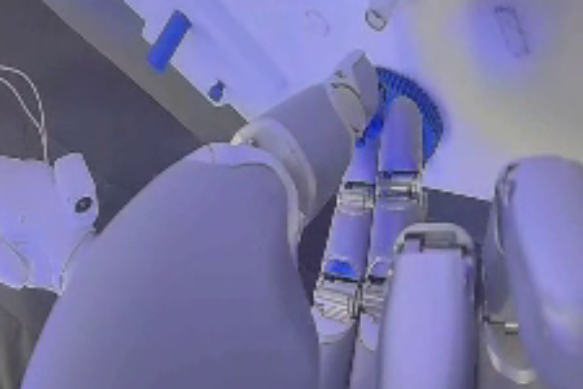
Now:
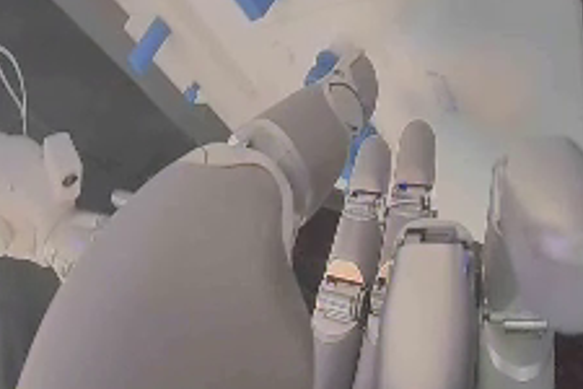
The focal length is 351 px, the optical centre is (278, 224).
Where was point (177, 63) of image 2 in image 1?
[198, 61]
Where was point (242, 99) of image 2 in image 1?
[270, 90]
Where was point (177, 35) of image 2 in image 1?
[197, 27]
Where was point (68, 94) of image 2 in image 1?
[90, 121]
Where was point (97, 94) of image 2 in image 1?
[119, 118]
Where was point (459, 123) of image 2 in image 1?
[531, 69]
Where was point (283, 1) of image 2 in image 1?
out of view
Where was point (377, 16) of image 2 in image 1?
out of view
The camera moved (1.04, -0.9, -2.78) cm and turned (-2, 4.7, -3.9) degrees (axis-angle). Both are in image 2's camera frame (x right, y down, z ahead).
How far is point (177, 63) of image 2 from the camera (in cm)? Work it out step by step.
Match in image 1: (198, 61)
Lens distortion: too large to triangulate
Depth by eye ≈ 32.0 cm
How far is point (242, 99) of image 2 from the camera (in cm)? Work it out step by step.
Match in image 1: (270, 90)
Lens distortion: too large to triangulate
Depth by eye ≈ 29.9 cm
